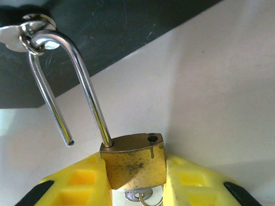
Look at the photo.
Estimate the camera's range to the padlock @ column 134, row 161. [cm]
8.0 centimetres
Depth of point column 248, row 183 from the viewer in cm?
7.2 centimetres
Measure point column 203, row 194 to the padlock @ column 134, row 161, straight line. [cm]
3.3 centimetres
Point column 114, row 156 closer than 3.5 centimetres to the lens?
no
If you stretched a string from point column 254, row 129 straight to point column 268, row 180, how long would it be in cm?
2.1 centimetres
In this picture, how far from the camera is point column 268, row 180 in cm?
6.9 centimetres
Which has the lower depth value, point column 203, row 194 or point column 133, row 101?
point column 203, row 194
